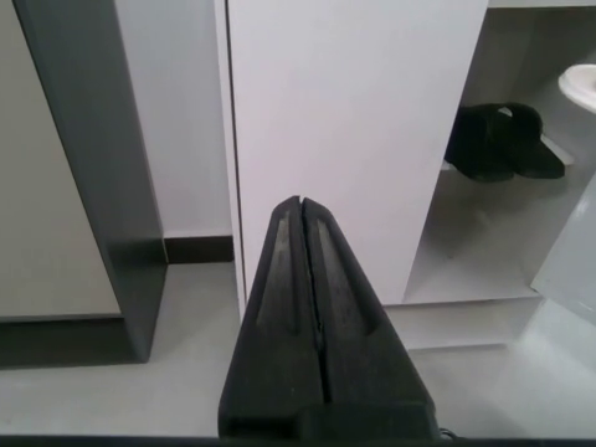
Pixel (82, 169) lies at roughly 46.3 centimeters from the camera.
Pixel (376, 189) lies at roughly 50.9 centimeters from the camera.
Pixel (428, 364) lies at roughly 71.9 centimeters from the camera.
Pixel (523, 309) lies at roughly 70.5 centimeters from the camera.
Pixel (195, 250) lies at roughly 86.9 centimeters from the camera.
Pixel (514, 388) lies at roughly 69.8 centimeters from the camera.
